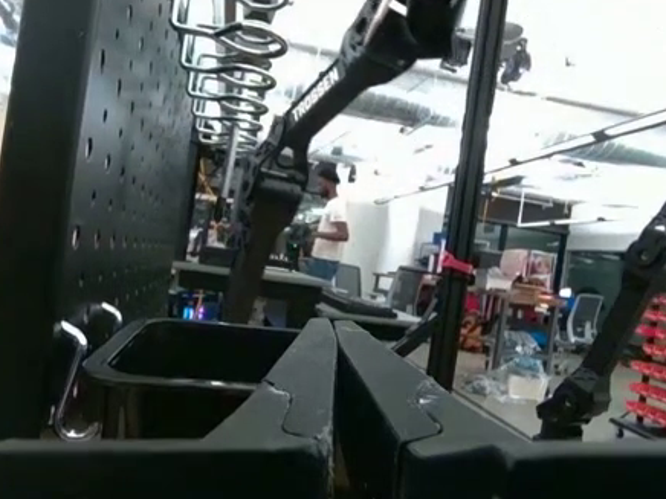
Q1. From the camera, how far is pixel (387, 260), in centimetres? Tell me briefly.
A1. It's 499.5 centimetres away.

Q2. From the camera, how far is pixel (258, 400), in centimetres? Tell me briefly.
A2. It's 6.7 centimetres away.

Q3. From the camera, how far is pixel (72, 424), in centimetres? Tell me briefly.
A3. It's 13.8 centimetres away.

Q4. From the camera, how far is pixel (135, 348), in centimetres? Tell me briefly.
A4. It's 18.1 centimetres away.

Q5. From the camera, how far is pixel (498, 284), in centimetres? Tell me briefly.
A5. It's 545.0 centimetres away.

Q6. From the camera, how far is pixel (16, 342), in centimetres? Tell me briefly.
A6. It's 12.7 centimetres away.

